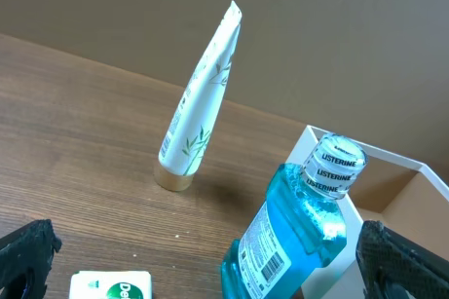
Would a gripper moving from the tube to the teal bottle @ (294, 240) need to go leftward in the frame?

no

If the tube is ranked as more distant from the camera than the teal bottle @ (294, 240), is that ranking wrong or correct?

correct

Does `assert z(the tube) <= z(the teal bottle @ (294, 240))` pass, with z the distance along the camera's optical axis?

no

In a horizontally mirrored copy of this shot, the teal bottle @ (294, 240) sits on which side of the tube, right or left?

left

